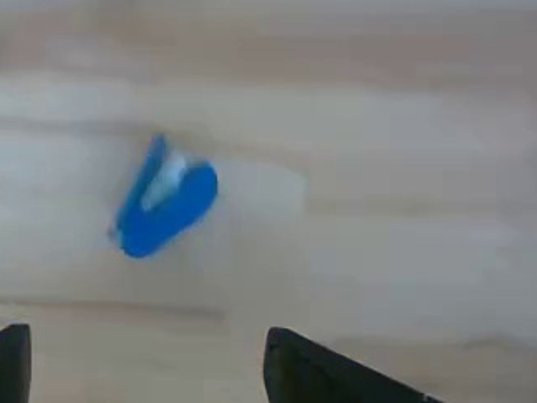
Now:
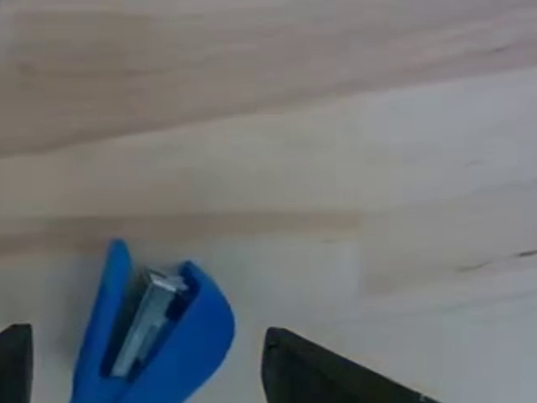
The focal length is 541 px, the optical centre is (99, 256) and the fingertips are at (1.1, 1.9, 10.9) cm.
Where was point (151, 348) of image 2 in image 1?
[166, 194]
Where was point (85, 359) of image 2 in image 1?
[128, 198]
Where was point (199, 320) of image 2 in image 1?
[195, 183]
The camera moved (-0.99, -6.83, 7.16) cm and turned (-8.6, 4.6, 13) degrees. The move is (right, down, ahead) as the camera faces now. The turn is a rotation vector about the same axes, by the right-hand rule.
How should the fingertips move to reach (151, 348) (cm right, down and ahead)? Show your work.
Match in image 1: (166, 194)
Lens distortion: small
Corrected for the turn = (166, 194) rotated by (8.6, -4.6, -13) degrees = (99, 102)
Parallax in y = 102 - 348 = -246 px
Pixels from centre = 102 - 256 = -154 px
Depth = (focal length * move down - pixels from centre * move ahead) / parallax = (541 * (-6.83) - (-154) * 7.16) / (-246) = (-3695.03 - (-1102.64)) / (-246) = -2592.39 / (-246) = 10.5 cm
Right of the camera = (x - centre x) * depth / focal length = (151 - 99) * 10.5 / 541 = 1.0 cm
Down from the camera = (y - centre y) * depth / focal length = (348 - 256) * 10.5 / 541 = 1.8 cm
Offset = (right, down, depth) - fingertips = (1.0, 1.8, 10.5) - (1.1, 1.9, 10.9) = (-0.1, -0.1, -0.4) cm
Would closing now pinch that exact spot? yes
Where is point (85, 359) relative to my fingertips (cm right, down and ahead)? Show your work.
Match in image 1: (128, 198)
Lens distortion: small
Corrected for the turn = (128, 198) rotated by (8.6, -4.6, -13) degrees = (61, 114)
Parallax in y = 114 - 359 = -245 px
Pixels from centre = 114 - 256 = -142 px
Depth = (focal length * move down - pixels from centre * move ahead) / parallax = (541 * (-6.83) - (-142) * 7.16) / (-245) = (-3695.03 - (-1016.72)) / (-245) = -2678.31 / (-245) = 10.9 cm
Right of the camera = (x - centre x) * depth / focal length = (85 - 99) * 10.9 / 541 = -0.3 cm
Down from the camera = (y - centre y) * depth / focal length = (359 - 256) * 10.9 / 541 = 2.1 cm
Offset = (right, down, depth) - fingertips = (-0.3, 2.1, 10.9) - (1.1, 1.9, 10.9) = (-1.4, 0.2, 0.0) cm
Would closing now pinch that exact spot? yes
